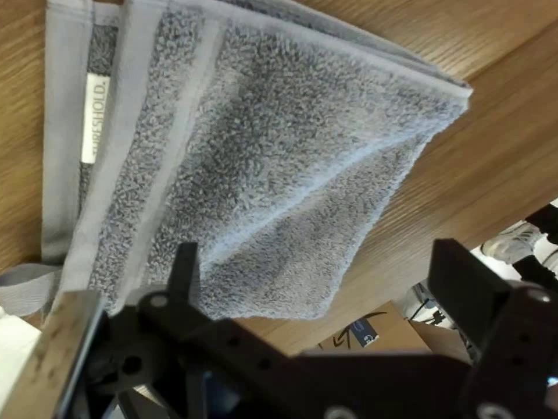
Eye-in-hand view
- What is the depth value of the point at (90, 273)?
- around 18.5 cm
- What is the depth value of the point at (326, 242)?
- around 24.2 cm
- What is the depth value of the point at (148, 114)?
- around 16.2 cm
